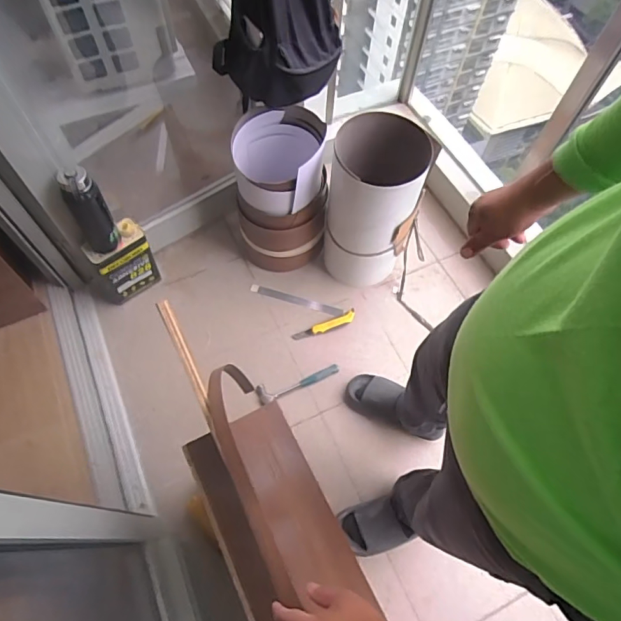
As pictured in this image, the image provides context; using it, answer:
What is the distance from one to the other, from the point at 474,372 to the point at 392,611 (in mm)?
1028

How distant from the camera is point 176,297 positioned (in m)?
1.420

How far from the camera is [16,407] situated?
46.36 inches

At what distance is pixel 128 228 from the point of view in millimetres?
1251

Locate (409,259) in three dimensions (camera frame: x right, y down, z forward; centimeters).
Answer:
(33.2, -17.2, 151.3)

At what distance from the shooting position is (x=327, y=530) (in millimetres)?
865

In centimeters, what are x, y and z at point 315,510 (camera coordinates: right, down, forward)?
(0.9, 38.9, 88.4)

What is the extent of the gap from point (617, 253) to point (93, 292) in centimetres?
144.5

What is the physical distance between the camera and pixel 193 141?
161.2cm

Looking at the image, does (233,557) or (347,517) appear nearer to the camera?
(233,557)

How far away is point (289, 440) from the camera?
0.940m

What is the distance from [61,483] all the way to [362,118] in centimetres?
119.2

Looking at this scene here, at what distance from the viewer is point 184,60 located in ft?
4.596

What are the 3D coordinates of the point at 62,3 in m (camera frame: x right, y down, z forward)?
(-0.629, -0.780, 1.104)

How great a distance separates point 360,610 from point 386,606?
726 mm

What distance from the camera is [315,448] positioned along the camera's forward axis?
1261mm

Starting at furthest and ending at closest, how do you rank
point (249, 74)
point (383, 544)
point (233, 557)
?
1. point (383, 544)
2. point (249, 74)
3. point (233, 557)

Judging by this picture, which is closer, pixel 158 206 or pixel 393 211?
pixel 393 211

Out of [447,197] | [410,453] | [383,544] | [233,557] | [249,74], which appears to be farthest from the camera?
[447,197]

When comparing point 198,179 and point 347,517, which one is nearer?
point 347,517

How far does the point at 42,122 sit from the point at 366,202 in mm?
977

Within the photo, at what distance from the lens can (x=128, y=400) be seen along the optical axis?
1262 mm

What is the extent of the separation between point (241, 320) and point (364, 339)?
0.392 meters
